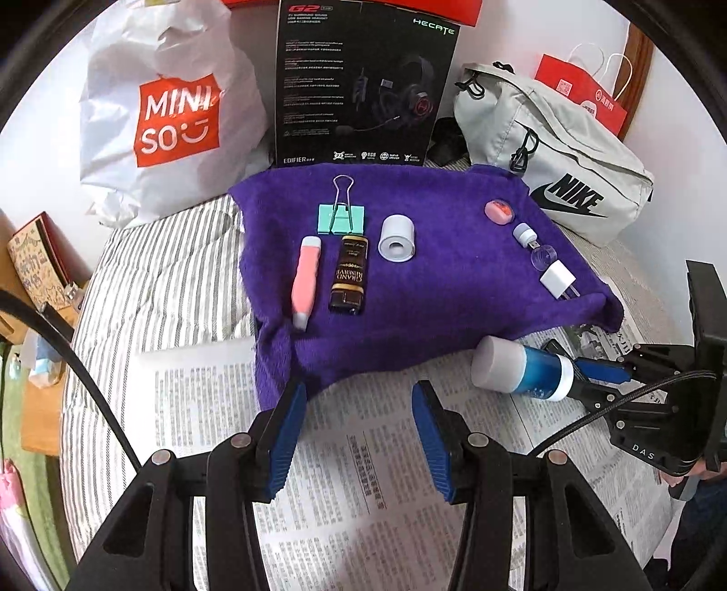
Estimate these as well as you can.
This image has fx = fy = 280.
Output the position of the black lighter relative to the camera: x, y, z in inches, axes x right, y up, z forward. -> -0.3, 0.7, 7.8
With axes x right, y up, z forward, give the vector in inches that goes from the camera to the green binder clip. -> -0.7, 3.5, 9.5
